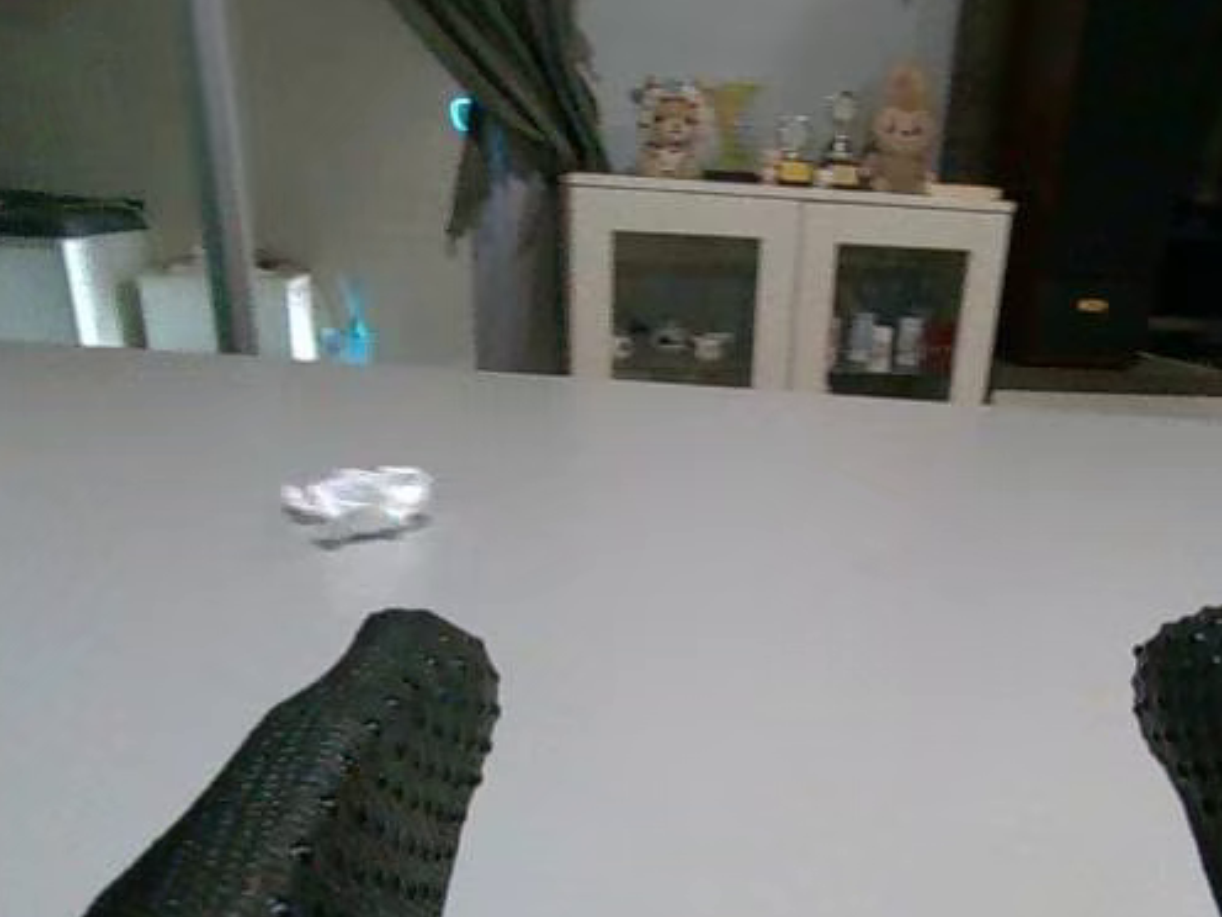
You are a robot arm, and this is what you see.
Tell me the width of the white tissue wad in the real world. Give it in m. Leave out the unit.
0.033
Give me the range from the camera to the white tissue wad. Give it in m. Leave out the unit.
0.459
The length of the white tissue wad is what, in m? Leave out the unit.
0.066
